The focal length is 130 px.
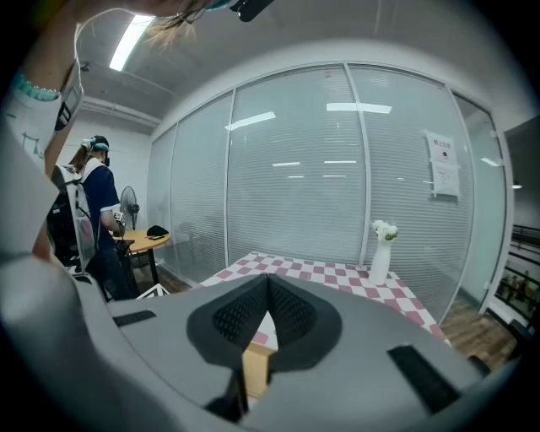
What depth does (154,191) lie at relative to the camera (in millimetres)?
1672

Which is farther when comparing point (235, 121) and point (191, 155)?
point (191, 155)

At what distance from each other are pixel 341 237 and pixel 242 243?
2.510 ft

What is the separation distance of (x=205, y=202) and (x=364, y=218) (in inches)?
53.02

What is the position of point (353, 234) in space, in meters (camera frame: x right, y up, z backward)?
(0.528, -0.134, -0.732)

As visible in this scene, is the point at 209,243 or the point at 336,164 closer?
the point at 336,164

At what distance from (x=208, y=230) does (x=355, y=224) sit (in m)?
1.260

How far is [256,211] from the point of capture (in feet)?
3.229

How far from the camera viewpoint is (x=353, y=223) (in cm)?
72.9

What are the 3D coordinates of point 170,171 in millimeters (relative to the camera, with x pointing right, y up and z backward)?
(-1404, 591, -1449)

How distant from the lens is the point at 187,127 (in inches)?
50.51

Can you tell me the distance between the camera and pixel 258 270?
2.290 feet

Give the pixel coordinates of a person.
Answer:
[94, 211]

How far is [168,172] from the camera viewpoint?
1.469m

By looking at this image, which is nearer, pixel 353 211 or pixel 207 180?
pixel 353 211

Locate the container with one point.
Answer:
(256, 368)

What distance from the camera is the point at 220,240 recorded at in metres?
1.144

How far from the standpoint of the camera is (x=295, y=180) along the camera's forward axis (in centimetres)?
85.5

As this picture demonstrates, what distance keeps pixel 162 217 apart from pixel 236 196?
148.2 cm
